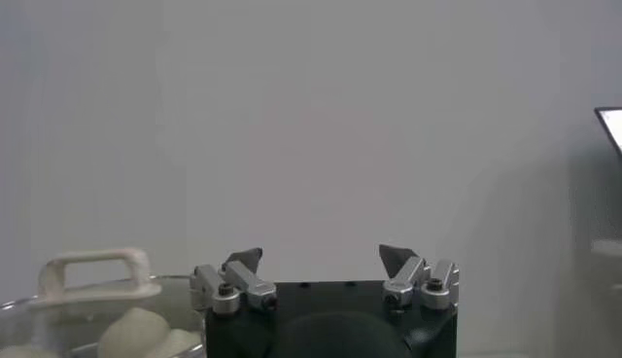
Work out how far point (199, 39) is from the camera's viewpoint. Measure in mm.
It's roughly 618 mm from the lens.

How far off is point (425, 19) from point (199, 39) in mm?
Somewhere around 435 mm.

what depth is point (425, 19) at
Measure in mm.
606 mm from the camera.

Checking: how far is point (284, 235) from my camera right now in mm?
Approximately 632 mm.

